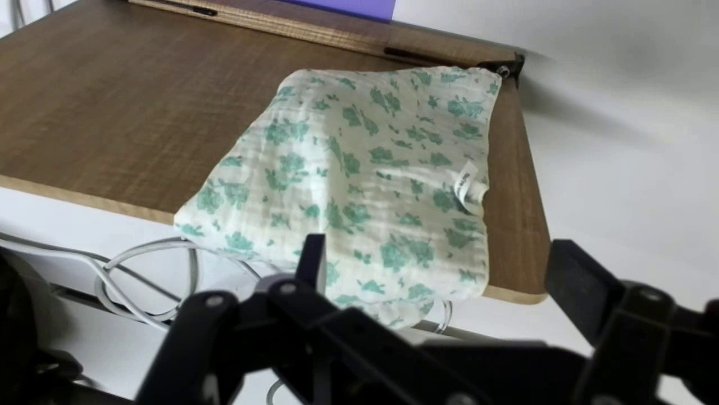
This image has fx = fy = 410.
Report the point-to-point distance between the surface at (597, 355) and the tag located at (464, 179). around 161 mm
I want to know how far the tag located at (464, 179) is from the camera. around 237 mm
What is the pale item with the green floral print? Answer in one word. Cloth
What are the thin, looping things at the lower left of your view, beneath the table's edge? They are white cables.
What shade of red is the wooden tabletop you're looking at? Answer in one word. Brown
